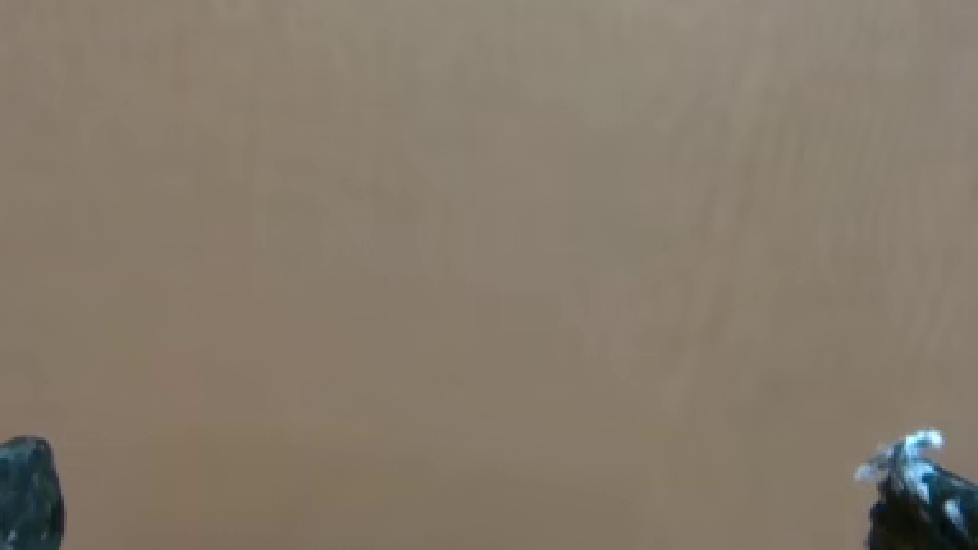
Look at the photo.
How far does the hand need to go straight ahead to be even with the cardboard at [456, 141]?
13.8in.
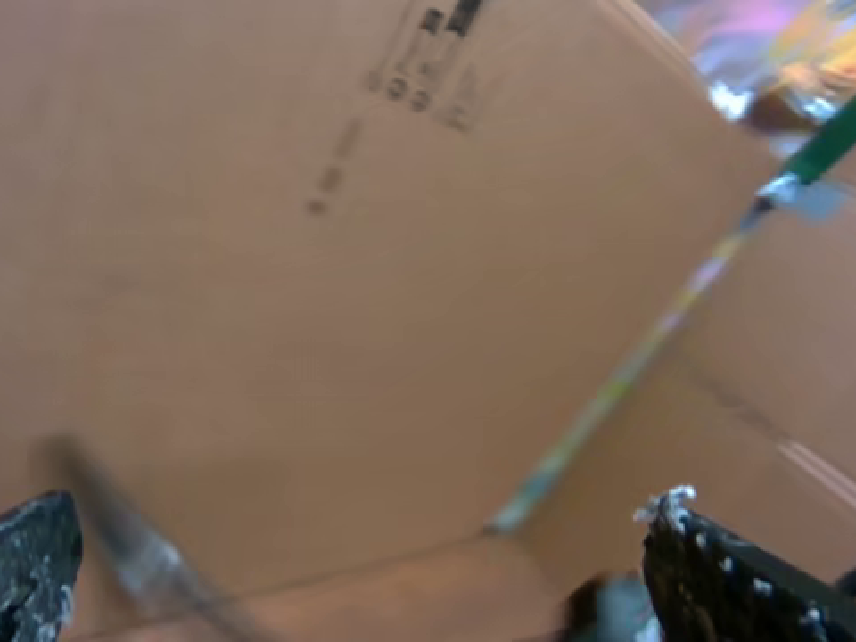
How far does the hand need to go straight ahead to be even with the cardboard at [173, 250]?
12.4in.
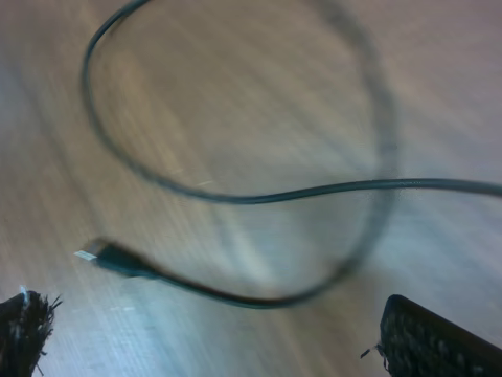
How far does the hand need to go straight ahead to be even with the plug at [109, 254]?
4.1in.
